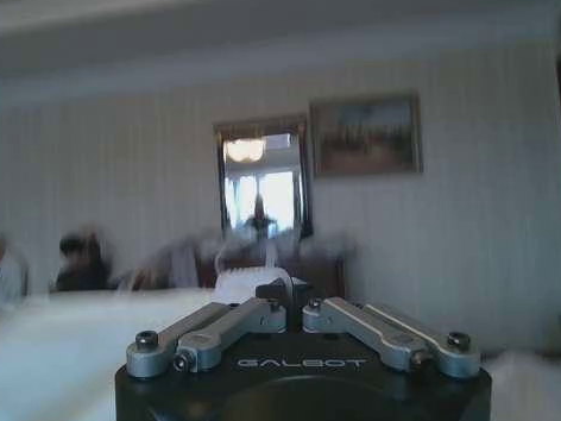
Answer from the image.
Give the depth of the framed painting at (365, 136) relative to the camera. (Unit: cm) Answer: I'd estimate 350.8 cm.
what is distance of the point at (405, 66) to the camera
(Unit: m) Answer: Looks like 3.455 m.
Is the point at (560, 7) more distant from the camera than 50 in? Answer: yes
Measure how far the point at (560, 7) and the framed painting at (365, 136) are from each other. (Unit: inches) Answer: Best guess: 60.4 in.
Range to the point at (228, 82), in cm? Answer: The point at (228, 82) sits about 370.8 cm away.
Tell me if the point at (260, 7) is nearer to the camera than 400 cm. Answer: yes
